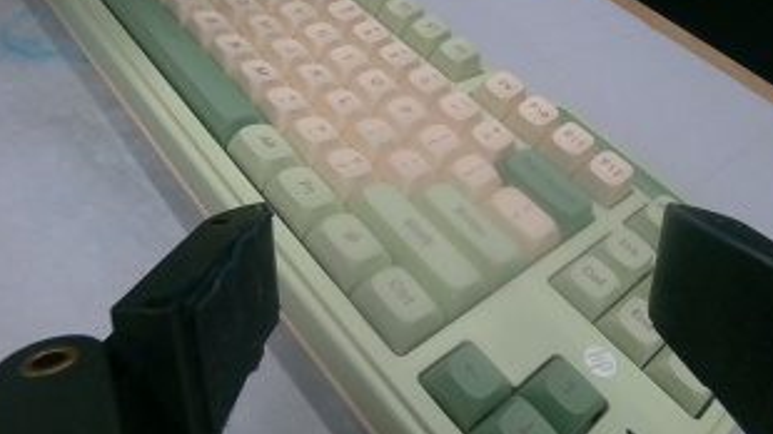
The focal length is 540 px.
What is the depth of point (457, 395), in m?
0.137
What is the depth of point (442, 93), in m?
0.219
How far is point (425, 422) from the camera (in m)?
0.135
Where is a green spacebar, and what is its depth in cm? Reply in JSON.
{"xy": [225, 110], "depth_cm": 18.5}
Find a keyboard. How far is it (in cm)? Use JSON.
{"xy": [467, 225], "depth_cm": 17.5}
